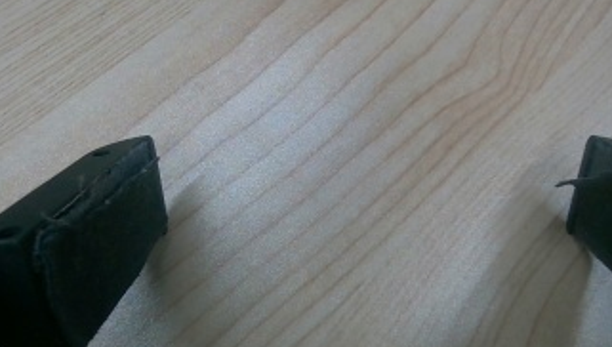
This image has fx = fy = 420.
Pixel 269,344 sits 4 inches from the camera.
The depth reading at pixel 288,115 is 5 inches.
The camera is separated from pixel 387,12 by 5 inches.
